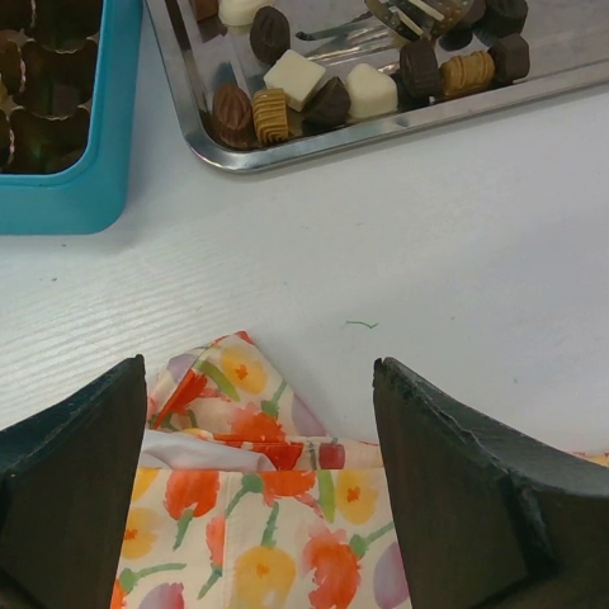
With respect to the fingers, the tray at (x=600, y=41) is located on the right.
The forward offset of the teal box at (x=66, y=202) from the gripper's fingertips along the tool axis is 13.3 cm.
Measured at the fingertips, my distance to the rounded chocolate at (x=268, y=34) is 26.0 cm.
Measured from the fingertips, the floral cloth at (x=245, y=539) is 12.8 cm away.
